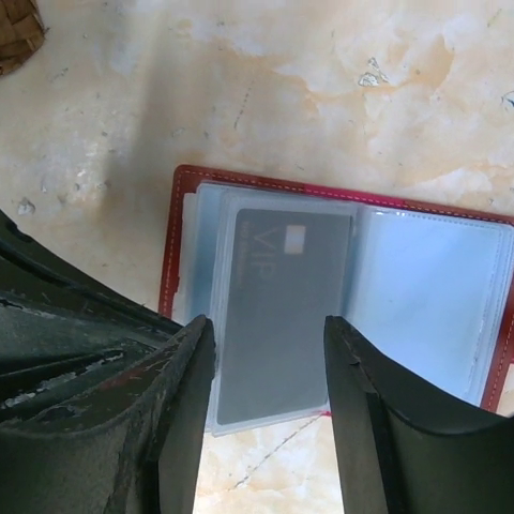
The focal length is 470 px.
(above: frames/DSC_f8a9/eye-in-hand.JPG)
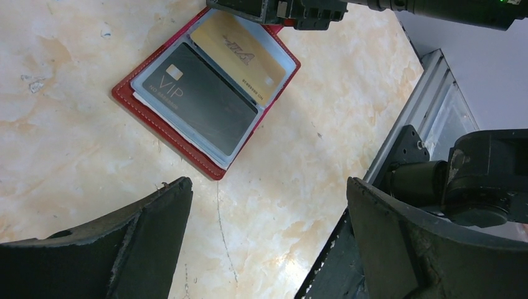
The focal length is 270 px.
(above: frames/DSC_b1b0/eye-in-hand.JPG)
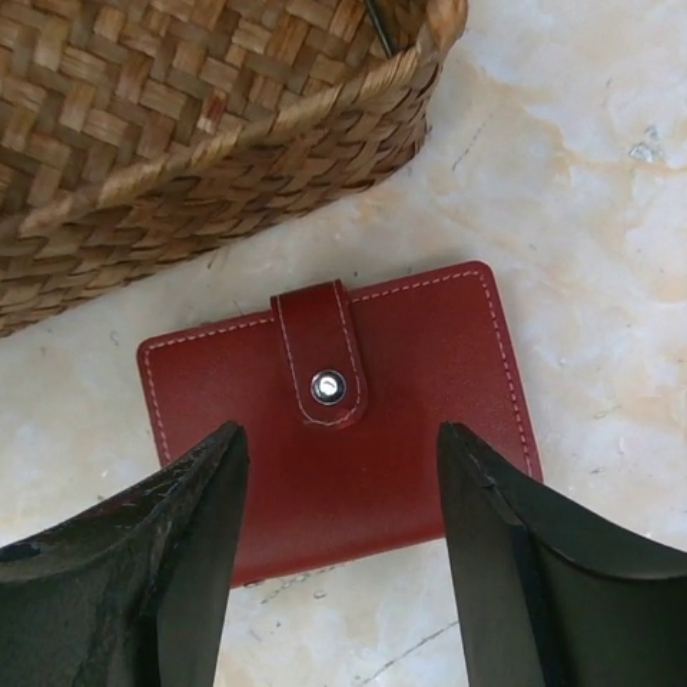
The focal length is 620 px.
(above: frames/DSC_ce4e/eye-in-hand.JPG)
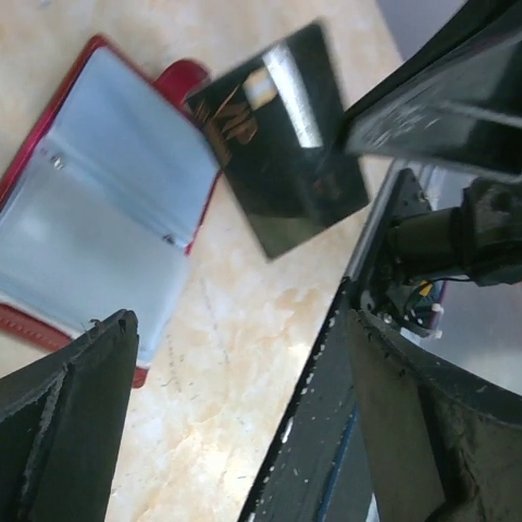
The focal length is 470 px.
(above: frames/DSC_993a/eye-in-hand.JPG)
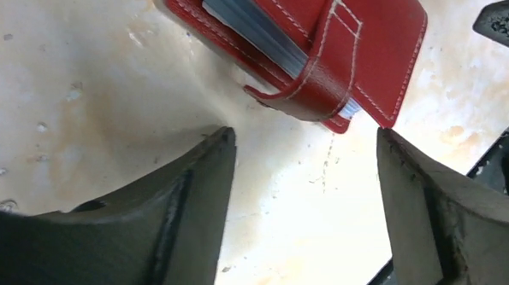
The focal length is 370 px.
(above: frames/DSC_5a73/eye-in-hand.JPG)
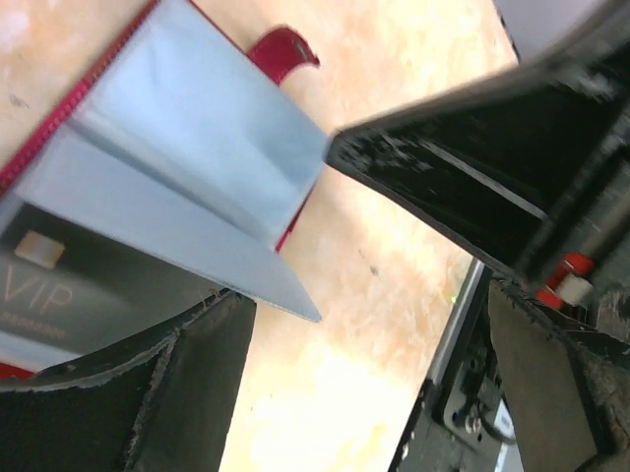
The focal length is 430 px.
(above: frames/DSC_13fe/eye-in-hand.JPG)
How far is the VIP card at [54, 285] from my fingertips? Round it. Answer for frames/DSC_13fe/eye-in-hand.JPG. 10 cm.
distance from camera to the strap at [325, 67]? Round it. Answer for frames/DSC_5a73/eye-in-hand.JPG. 12 cm.
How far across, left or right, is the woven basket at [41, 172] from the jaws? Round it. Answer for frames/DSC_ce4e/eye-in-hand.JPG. 9 cm left.
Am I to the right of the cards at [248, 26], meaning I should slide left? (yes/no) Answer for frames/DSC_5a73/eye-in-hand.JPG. Yes.
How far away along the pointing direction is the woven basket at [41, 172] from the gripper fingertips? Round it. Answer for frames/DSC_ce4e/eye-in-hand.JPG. 8 cm.
